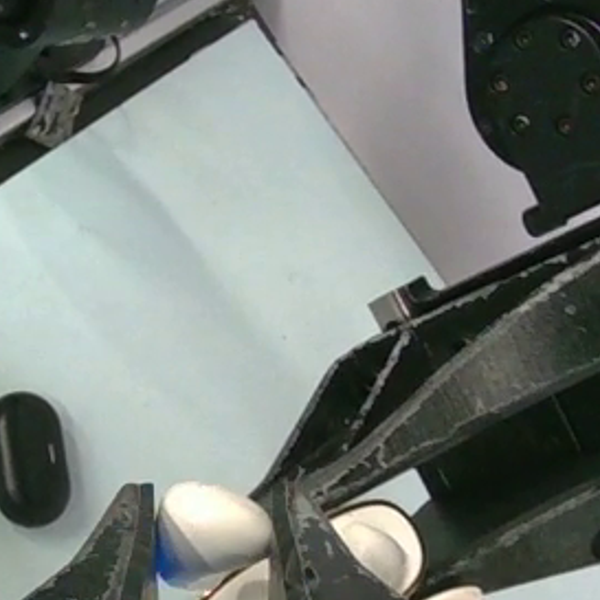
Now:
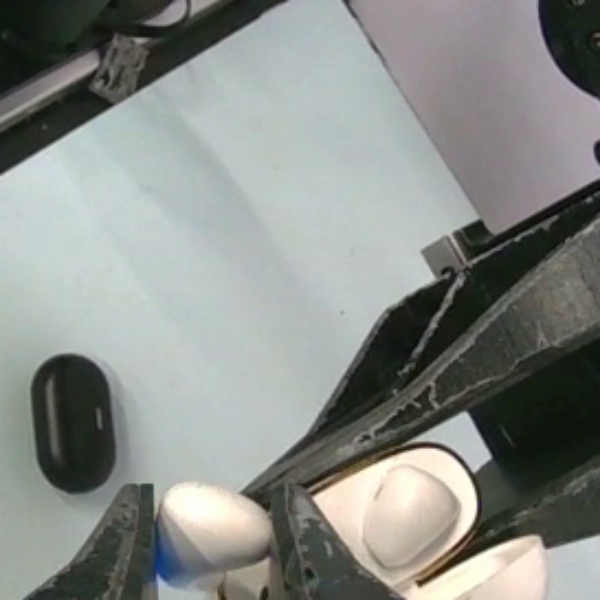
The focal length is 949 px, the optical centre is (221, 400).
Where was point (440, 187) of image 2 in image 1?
[378, 219]
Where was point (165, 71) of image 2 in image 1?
[100, 115]
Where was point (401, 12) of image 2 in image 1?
[325, 48]
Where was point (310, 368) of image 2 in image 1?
[257, 393]
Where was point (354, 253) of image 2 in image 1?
[293, 280]
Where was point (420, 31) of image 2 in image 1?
[345, 65]
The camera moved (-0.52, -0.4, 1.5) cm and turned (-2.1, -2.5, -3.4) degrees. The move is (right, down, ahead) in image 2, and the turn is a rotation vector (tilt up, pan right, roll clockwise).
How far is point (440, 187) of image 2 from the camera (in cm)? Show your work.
In image 1: (378, 219)
Lens distortion: small
With the camera's turn undone = (378, 219) rotated by (2.1, 2.5, 3.4) degrees = (434, 192)
Disparity in x = 434 − 440 = -6 px, too small to triangulate
Estimated depth ≈ 67.1 cm
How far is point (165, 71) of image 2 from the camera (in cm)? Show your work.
In image 1: (100, 115)
Lens distortion: small
With the camera's turn undone = (100, 115) rotated by (2.1, 2.5, 3.4) degrees = (159, 72)
Disparity in x = 159 − 165 = -6 px, too small to triangulate
Estimated depth ≈ 56.2 cm
